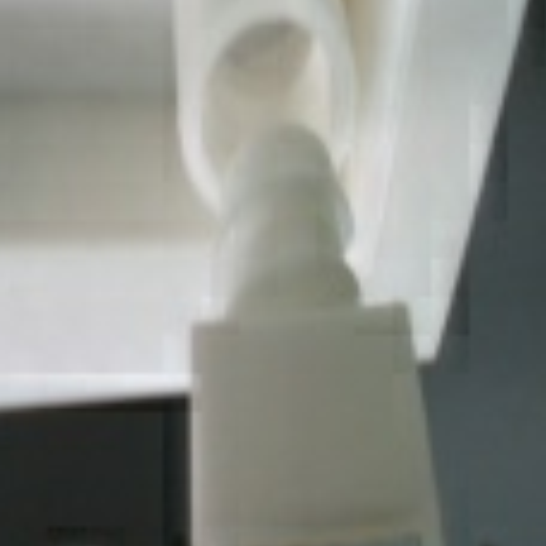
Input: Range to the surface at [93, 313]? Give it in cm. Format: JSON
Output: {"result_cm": 15.3}
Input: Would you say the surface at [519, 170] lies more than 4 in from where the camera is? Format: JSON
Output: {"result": true}
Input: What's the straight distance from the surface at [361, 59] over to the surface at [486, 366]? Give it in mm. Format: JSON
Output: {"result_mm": 104}
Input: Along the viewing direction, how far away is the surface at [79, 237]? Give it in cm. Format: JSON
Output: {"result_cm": 14.7}
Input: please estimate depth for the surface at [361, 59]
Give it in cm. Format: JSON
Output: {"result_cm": 14.4}
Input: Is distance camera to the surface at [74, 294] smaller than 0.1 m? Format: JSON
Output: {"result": false}
